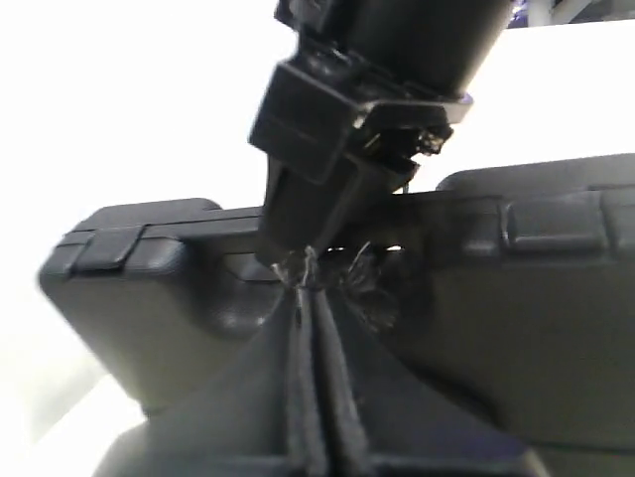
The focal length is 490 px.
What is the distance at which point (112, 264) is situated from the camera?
0.730 feet

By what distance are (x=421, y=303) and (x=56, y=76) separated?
377mm

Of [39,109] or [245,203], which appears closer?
[39,109]

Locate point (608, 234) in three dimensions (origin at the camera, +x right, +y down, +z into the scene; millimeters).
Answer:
(89, 5, 149)

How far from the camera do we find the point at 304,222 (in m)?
0.180

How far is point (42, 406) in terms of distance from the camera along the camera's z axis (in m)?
0.466

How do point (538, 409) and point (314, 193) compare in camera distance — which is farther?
point (538, 409)

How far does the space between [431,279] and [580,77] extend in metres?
0.607

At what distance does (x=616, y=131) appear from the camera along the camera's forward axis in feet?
1.766

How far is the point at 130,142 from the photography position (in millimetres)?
476

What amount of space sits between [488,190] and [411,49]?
2.48 inches

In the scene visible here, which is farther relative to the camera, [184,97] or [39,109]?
[184,97]

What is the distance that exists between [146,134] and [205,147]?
7.2 centimetres

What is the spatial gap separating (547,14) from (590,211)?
3.892ft

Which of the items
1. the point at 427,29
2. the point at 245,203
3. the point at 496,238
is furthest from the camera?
the point at 245,203

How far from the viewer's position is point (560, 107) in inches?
24.14

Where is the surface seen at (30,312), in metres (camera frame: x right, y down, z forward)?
(-0.254, 0.086, 0.439)

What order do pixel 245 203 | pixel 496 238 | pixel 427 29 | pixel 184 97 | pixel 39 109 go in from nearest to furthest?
pixel 427 29 → pixel 496 238 → pixel 39 109 → pixel 184 97 → pixel 245 203

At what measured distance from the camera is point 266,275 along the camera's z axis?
9.31 inches

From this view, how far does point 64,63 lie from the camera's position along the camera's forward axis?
416 mm

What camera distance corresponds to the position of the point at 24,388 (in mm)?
451

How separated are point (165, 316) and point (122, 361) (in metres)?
0.059

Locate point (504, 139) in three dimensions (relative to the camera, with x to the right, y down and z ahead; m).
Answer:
(0.229, -0.093, 0.597)
